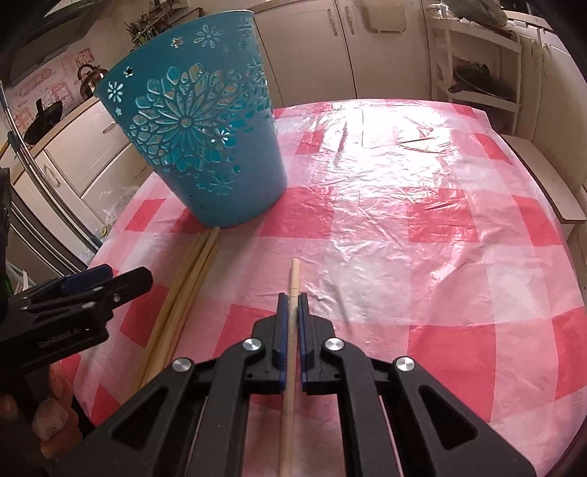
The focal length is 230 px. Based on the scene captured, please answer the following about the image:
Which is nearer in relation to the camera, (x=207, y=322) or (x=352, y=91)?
(x=207, y=322)

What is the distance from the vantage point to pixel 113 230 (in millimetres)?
254

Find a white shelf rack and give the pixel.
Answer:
[477, 73]

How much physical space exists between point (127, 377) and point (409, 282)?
0.715ft

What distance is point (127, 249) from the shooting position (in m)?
0.219

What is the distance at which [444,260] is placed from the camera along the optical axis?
12.0 cm

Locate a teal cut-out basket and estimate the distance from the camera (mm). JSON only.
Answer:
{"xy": [206, 143], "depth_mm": 126}

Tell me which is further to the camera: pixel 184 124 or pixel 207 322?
pixel 207 322

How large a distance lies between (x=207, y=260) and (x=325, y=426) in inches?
5.82

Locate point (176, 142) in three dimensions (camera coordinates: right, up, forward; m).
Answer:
(-0.074, 0.065, 0.118)

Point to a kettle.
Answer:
(90, 78)

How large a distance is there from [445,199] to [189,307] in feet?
0.702

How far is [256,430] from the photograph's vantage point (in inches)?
3.52

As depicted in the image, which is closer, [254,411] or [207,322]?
[254,411]

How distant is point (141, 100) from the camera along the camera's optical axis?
0.287 ft

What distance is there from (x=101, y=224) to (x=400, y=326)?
110.7 cm

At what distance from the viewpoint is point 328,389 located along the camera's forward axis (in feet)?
0.223

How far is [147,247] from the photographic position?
20.9 cm

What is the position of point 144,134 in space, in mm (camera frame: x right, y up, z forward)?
(-96, 71, 109)

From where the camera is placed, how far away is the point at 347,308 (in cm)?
12.2
